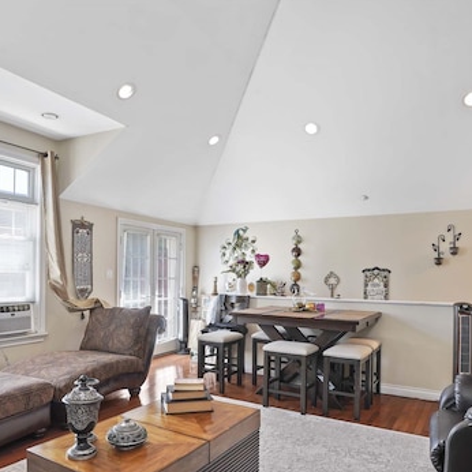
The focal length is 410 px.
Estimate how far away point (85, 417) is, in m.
1.737
